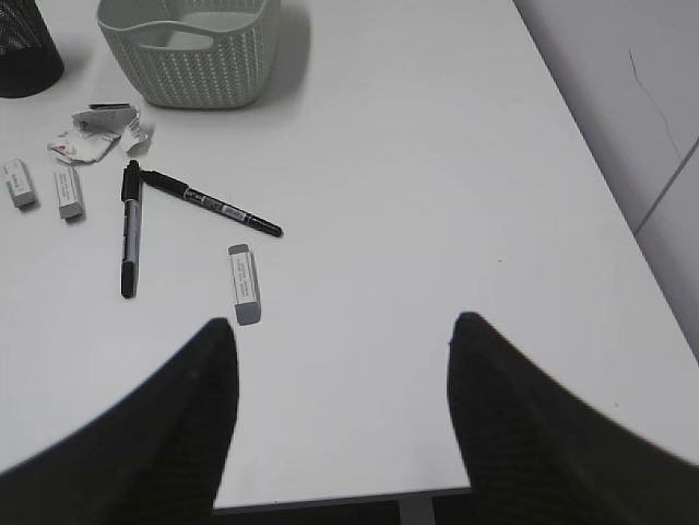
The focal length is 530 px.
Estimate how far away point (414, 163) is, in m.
0.482
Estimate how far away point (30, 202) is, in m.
0.452
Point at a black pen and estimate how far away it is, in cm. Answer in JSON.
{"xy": [154, 179], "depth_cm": 46.2}
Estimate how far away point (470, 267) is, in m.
0.413
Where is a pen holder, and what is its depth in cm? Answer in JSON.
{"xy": [30, 59], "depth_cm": 52.7}
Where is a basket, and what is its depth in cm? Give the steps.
Position in the image: (188, 54)
Edges: (114, 54), (274, 54)
Span in pixels = 274 - 114 = 160 px
Actual span ≈ 14.2 cm
Depth = focal length × actual span / span in pixels = 530 × 14.2 / 160 = 47.0 cm
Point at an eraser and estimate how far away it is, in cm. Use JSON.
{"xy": [15, 174], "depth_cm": 45.9}
